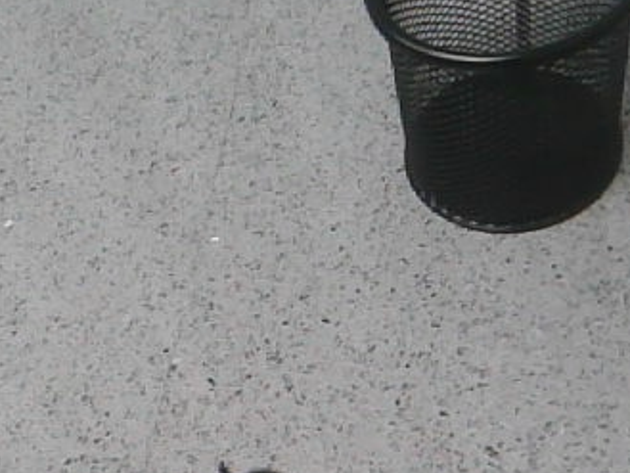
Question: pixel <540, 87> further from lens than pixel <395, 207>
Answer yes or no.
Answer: no

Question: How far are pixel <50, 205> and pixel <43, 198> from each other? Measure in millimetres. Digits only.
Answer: 7

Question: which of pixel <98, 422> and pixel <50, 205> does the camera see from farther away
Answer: pixel <50, 205>

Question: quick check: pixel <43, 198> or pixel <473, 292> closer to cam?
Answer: pixel <473, 292>

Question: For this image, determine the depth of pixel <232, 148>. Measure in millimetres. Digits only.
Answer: 414

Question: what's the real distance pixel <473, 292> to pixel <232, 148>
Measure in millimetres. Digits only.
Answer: 128

